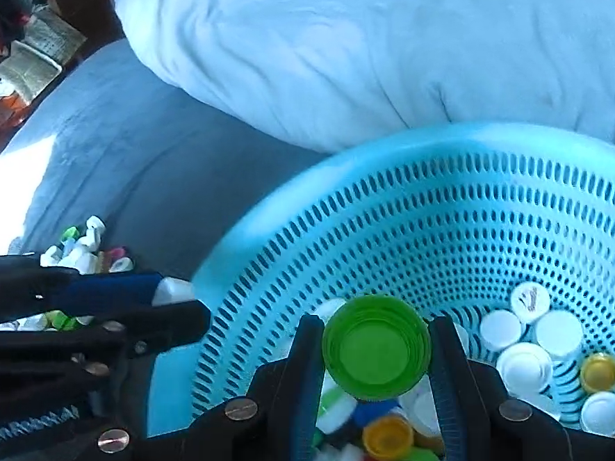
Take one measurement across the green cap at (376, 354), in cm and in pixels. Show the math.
True size: about 3.0 cm
Edge pixels: (374, 294), (378, 401)
Size in the image = sqrt((378 - 374)^2 + (401 - 294)^2) = 107 px
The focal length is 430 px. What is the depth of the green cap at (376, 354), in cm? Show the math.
Distance = focal length * true size / size in the image = 430 * 3.0 / 107 = 12.1 cm
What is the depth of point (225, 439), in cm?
6.7
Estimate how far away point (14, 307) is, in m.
0.134
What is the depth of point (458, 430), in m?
0.077
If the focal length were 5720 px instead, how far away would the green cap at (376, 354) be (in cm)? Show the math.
Distance = focal length * true size / size in the image = 5720 * 3.0 / 107 = 160.4 cm
